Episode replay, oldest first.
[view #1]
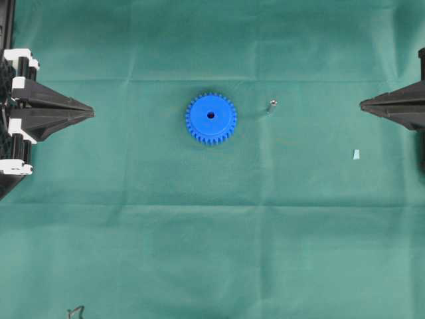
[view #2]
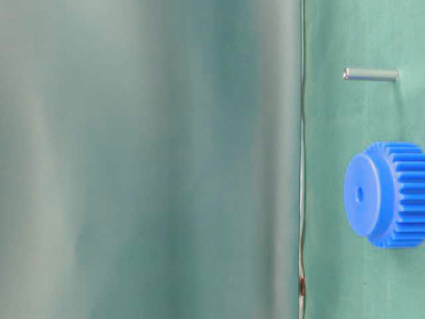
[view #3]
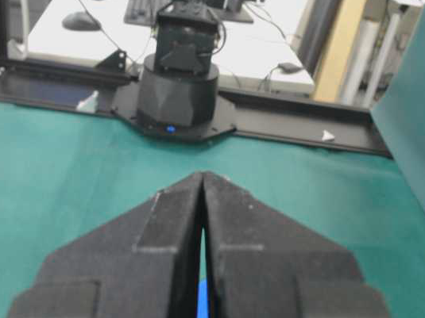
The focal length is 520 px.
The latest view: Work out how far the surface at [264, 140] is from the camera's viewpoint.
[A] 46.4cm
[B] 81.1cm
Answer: B
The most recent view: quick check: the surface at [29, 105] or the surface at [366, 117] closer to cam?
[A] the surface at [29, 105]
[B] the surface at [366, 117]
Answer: A
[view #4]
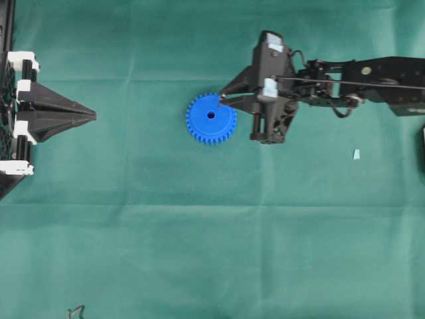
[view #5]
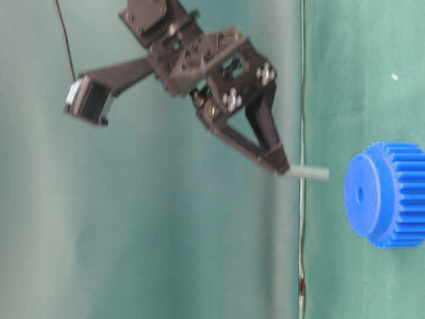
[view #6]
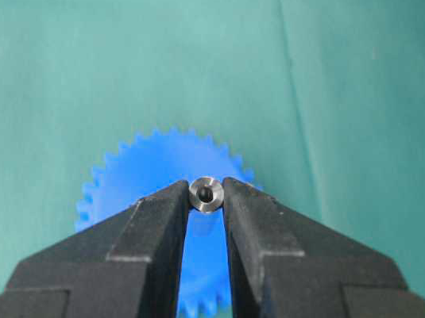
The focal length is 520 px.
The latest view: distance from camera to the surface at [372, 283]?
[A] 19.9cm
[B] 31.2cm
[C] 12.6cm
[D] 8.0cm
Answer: D
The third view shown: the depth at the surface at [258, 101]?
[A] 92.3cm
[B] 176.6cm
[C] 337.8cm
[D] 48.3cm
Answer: A
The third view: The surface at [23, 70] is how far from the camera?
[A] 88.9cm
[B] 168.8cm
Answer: A
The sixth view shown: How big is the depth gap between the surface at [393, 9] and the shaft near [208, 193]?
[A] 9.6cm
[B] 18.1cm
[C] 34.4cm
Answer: B
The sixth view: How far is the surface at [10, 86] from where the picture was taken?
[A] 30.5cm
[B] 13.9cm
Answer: A
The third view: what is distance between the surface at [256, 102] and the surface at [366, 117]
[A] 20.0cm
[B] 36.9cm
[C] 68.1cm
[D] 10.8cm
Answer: A
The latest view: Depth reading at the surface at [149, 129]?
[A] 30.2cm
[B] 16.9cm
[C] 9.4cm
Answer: A
